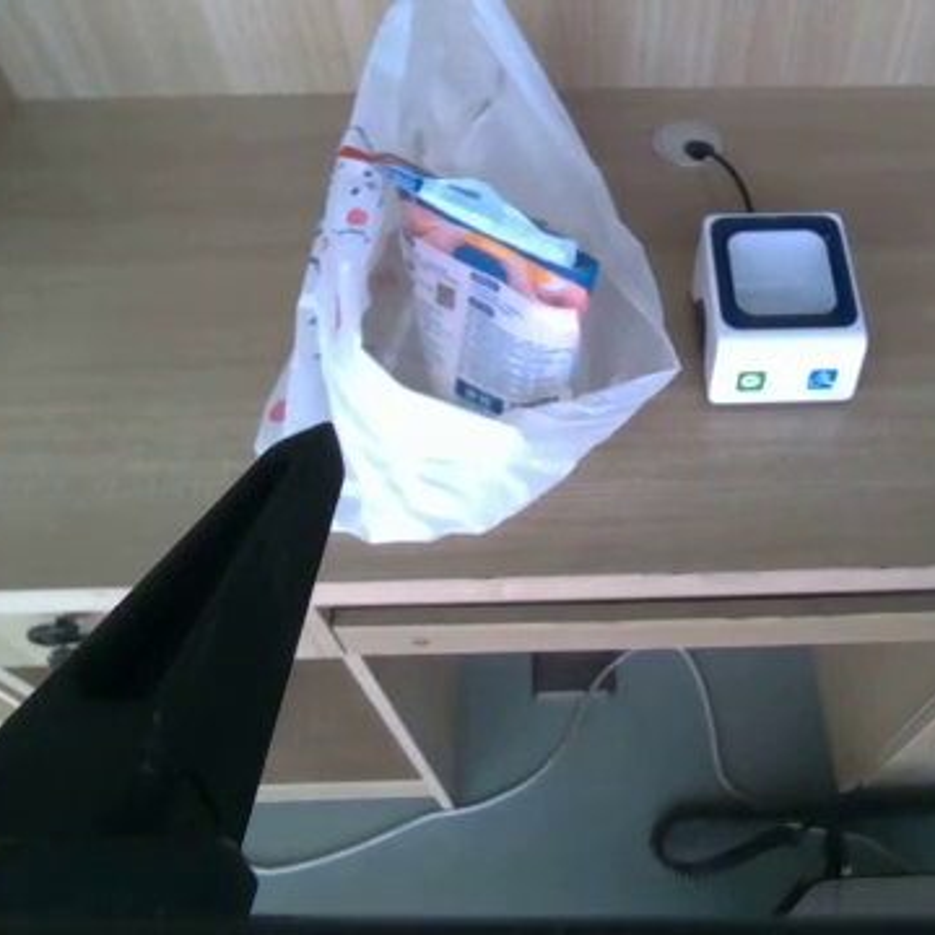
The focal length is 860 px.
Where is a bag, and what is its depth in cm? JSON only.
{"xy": [461, 112], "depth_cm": 60.0}
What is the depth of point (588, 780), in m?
1.126
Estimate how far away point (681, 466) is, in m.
0.534
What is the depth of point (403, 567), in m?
0.490
